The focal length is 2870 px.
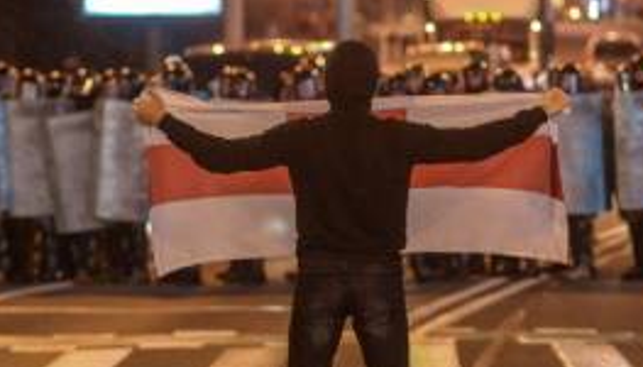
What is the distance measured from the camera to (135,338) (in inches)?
867

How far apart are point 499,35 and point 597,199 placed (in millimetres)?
44739

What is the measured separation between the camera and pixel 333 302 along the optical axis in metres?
11.2

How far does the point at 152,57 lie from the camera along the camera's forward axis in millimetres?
63248

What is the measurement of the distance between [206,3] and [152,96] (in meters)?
47.3

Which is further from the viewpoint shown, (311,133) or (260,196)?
(260,196)

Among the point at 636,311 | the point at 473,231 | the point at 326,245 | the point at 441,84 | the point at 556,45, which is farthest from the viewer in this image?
the point at 556,45

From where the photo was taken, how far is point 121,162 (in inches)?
1090

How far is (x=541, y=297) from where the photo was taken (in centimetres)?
2605

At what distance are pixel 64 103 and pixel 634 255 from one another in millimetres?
5994

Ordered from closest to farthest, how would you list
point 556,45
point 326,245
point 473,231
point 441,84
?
point 326,245 → point 473,231 → point 441,84 → point 556,45

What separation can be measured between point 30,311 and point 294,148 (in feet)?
45.2

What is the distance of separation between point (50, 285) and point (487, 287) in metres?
4.31

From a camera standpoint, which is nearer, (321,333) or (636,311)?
(321,333)

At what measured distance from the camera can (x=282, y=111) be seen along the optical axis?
13538 mm

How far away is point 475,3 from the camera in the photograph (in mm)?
74698

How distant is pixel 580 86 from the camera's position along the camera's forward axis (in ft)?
94.9

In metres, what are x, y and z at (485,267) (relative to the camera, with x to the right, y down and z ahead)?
(1.66, 0.85, 29.04)

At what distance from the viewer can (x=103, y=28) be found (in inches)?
2884

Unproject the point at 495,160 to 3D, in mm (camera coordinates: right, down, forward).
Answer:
(853, -114, 14092)

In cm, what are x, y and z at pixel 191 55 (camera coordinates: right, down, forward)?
(-195, -193, 4317)

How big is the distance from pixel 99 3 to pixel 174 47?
19.5 m

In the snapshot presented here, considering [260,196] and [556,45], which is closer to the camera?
[260,196]
